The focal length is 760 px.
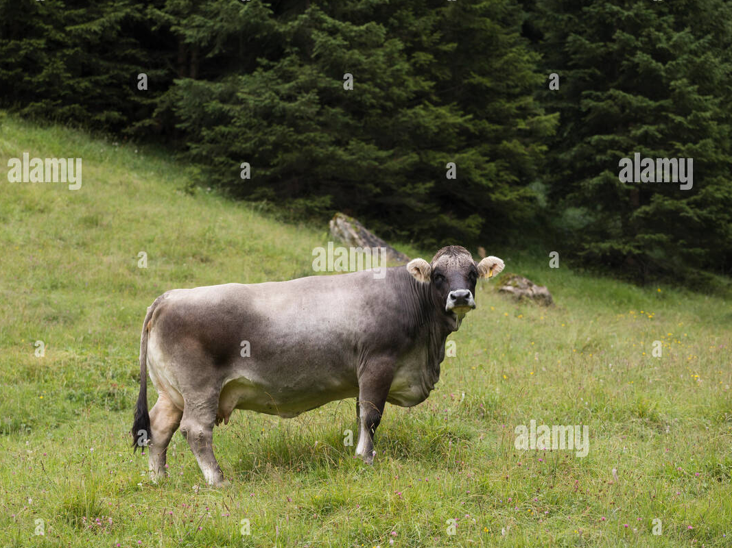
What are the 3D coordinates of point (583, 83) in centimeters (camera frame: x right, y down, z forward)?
(826, -725, 2936)

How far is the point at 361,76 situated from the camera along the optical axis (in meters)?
23.5

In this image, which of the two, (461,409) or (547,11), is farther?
(547,11)

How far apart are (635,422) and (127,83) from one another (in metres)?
24.2

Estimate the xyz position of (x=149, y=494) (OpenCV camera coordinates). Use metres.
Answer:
(-1.88, 1.92, 6.56)

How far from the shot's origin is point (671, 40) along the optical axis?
26153mm

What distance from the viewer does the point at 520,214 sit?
2676cm

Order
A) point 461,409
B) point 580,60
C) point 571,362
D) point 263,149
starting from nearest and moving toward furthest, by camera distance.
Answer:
1. point 461,409
2. point 571,362
3. point 263,149
4. point 580,60

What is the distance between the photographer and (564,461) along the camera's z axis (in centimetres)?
719

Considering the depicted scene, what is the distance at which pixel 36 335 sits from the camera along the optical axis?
38.9 feet

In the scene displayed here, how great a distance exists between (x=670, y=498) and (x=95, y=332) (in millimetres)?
9081

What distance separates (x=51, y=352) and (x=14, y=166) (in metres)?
9.98

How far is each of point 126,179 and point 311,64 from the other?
21.8 feet

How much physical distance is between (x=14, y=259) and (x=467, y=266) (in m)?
10.9

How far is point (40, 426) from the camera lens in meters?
9.24

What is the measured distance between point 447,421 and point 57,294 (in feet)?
27.6

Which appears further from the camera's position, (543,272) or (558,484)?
(543,272)

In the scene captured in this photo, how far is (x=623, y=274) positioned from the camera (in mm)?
27327

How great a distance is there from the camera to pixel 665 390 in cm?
1014

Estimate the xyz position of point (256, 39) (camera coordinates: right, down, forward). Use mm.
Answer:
(-3730, -8020, 26174)

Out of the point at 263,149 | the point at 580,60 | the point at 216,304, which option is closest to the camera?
the point at 216,304

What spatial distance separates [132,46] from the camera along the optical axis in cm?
2875

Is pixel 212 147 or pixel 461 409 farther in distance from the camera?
pixel 212 147
